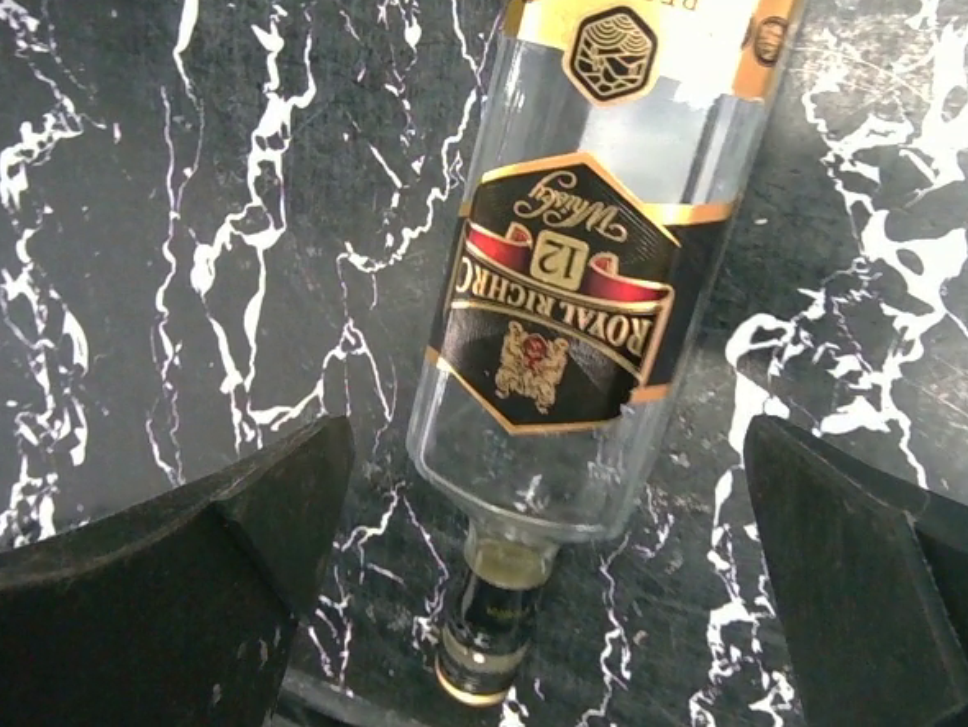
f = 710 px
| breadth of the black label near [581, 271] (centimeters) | 5.9 |
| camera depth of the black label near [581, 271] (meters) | 0.164 |
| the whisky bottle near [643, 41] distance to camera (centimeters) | 14.9 |
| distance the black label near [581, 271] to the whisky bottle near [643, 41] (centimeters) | 5.1 |
